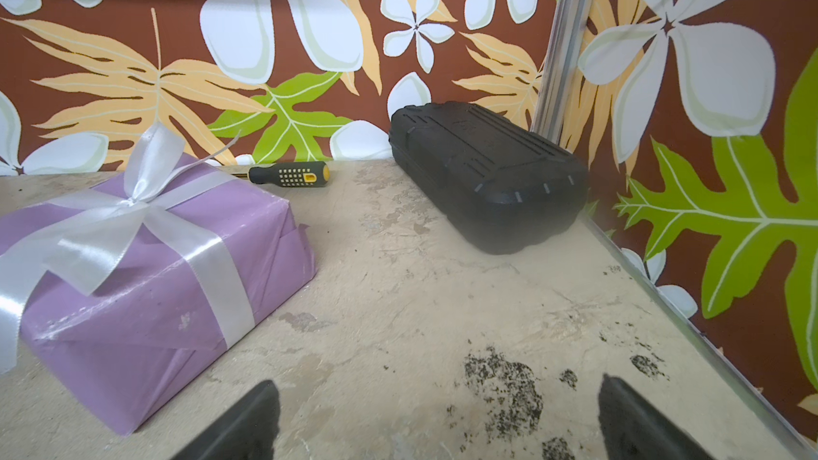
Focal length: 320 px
how far left or right do the fingers have to go to be in line with the tied white bow located at (78, 248)
Measure in cm. left 15.8 cm
Tell me whether the jaws would still fall short of the tied white bow located at (78, 248) once pushed 7 cm along their axis. no
In the tool frame, what's the up-or-down component of the offset to the tied white bow located at (78, 248) from the tool axis in cm? up 1.2 cm
